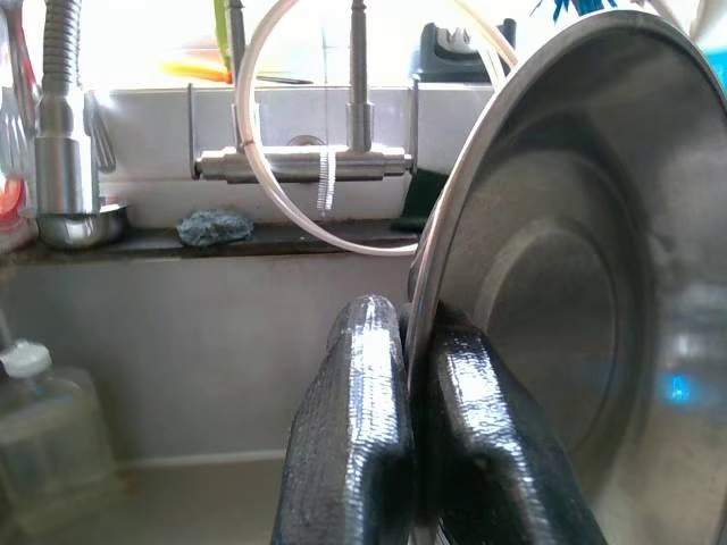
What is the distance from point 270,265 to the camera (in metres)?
0.402

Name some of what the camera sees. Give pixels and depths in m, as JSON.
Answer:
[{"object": "wall tap", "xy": [301, 165], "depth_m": 0.381}, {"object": "looped white hose", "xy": [249, 126], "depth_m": 0.360}]

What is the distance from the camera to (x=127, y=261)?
15.29 inches

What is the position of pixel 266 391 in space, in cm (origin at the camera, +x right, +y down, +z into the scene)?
(-9.9, 11.8, 44.3)

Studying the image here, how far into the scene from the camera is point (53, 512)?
1.318 ft

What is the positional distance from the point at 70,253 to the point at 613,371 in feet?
1.340

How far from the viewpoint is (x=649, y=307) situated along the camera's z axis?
15.7 cm

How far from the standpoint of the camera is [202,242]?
38.7 centimetres

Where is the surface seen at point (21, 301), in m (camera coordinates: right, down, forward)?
(-0.300, 0.027, 0.389)

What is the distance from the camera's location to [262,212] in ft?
1.386

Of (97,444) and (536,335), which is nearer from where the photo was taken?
(536,335)

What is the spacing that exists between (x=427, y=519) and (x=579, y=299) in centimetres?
10.0

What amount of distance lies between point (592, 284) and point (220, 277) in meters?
0.327

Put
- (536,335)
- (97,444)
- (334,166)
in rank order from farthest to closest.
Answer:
(97,444)
(334,166)
(536,335)

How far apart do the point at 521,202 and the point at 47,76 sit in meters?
0.206

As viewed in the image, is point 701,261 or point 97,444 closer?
point 701,261

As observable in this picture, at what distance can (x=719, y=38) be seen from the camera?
1.106 feet

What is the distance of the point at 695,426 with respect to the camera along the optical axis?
0.151 m
